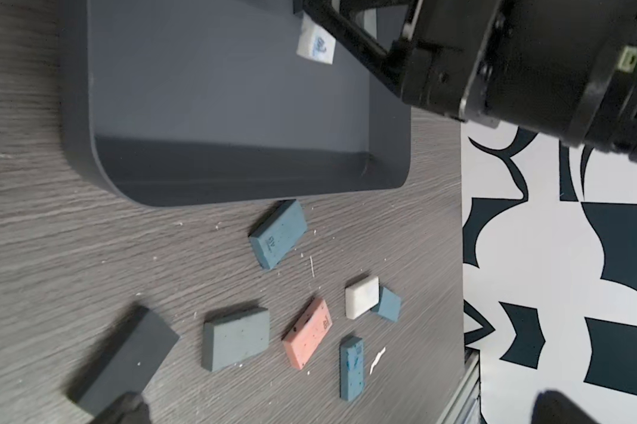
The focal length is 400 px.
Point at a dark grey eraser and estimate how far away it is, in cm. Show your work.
Pixel: (141, 342)
Edges: (103, 349), (148, 382)
Size in the image = √((148 - 103)² + (382 - 349)²) = 56 px
True size ≈ 2.6 cm
Depth = focal length · true size / size in the image = 400 · 2.6 / 56 = 18.6 cm
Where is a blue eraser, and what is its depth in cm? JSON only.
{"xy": [281, 230], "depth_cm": 27.0}
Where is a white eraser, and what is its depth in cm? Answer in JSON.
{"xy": [360, 292], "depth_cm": 36.4}
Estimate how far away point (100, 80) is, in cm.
17.9
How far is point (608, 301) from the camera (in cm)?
60.4
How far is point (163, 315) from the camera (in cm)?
20.9
